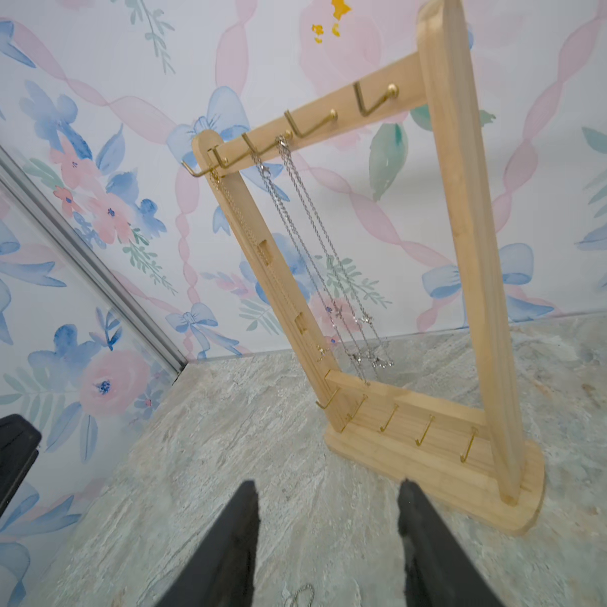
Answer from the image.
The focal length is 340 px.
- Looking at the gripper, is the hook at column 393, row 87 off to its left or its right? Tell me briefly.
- Going by the photo, right.
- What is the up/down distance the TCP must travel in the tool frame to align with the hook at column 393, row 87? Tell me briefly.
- Roughly 10cm up.
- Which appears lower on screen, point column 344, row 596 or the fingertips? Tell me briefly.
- Point column 344, row 596 is lower in the image.
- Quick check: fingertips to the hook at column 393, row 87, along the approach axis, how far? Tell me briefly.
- That'd be 14cm.
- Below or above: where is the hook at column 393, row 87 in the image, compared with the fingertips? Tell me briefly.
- In the image, the hook at column 393, row 87 is above the fingertips.
